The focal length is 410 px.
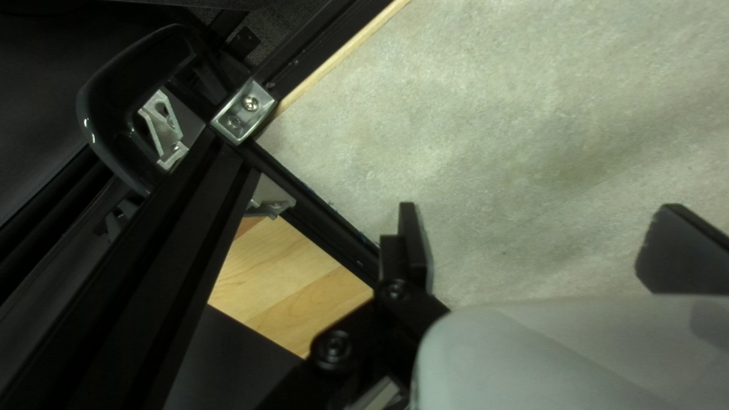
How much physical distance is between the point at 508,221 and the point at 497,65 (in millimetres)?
116

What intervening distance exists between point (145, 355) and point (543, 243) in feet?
0.873

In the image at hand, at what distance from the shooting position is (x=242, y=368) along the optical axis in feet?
1.870

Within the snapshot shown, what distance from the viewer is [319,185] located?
0.270 metres

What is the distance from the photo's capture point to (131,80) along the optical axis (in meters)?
0.254

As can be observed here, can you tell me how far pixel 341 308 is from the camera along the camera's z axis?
35.5cm

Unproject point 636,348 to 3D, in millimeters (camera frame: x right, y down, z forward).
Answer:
(47, 25, 70)

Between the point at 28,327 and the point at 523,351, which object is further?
the point at 28,327

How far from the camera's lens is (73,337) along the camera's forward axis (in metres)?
0.124

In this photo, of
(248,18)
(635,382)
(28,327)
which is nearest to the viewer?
(635,382)

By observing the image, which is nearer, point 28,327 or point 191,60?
point 191,60

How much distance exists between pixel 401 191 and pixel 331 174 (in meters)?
0.048

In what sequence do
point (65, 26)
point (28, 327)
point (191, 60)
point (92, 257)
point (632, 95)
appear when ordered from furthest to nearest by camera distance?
point (65, 26) → point (92, 257) → point (28, 327) → point (191, 60) → point (632, 95)

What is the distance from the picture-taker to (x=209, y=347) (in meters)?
0.549

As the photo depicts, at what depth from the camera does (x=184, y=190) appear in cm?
18.4

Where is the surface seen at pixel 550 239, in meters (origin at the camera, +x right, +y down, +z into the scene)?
(0.137, 0.025, 0.299)

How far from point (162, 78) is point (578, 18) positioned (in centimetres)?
26.2

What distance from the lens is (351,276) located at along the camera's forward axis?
1.082 ft

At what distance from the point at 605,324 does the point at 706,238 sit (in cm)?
7.7

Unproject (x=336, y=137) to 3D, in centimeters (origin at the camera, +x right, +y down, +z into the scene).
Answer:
(-1.7, -4.2, 24.7)

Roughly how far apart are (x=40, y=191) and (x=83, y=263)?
0.110 m

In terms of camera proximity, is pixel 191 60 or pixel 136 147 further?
pixel 191 60

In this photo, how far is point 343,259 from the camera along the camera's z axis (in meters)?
0.288
